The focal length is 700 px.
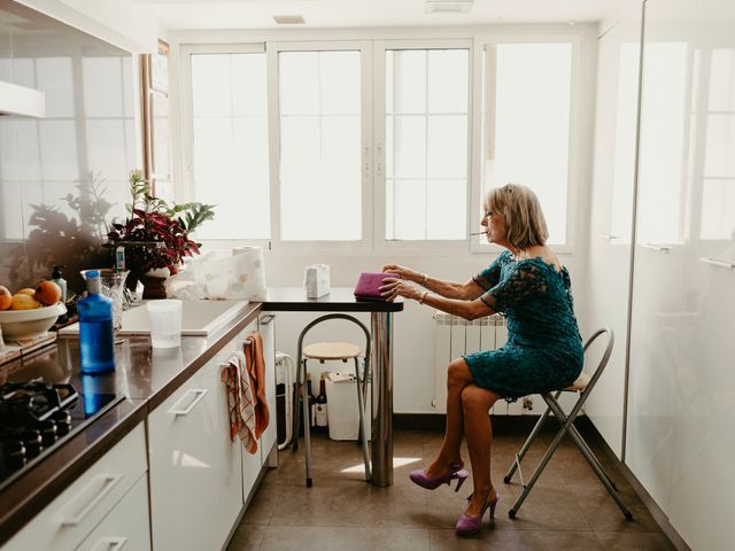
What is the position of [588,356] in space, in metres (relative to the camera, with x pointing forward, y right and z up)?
(3.86, 1.22, -0.45)

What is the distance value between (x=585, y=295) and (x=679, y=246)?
4.62ft

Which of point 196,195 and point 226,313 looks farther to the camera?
point 196,195

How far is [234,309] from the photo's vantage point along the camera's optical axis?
283cm

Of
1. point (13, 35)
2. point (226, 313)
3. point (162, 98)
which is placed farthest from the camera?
point (162, 98)

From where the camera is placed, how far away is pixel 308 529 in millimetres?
2898

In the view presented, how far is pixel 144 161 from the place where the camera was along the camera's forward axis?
3482 millimetres

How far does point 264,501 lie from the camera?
3.15m

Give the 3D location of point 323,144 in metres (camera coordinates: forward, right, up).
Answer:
(4.03, -0.25, 0.76)

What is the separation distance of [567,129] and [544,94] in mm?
231

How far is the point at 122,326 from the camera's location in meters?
2.42

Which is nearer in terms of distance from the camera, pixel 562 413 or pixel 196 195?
pixel 562 413

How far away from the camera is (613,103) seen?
348 centimetres

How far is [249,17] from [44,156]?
163 cm

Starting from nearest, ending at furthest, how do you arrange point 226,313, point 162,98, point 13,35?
point 13,35 → point 226,313 → point 162,98

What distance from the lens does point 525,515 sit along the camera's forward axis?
3.04 meters

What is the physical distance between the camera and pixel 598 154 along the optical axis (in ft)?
12.3

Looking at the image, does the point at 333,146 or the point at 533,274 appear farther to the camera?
the point at 333,146

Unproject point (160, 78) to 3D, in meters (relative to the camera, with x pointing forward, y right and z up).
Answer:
(3.78, -1.12, 1.06)

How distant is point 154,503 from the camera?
5.74 feet

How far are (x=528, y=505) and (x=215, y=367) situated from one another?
1.64 meters

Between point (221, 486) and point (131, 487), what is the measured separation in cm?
84

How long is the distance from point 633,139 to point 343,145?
159 cm
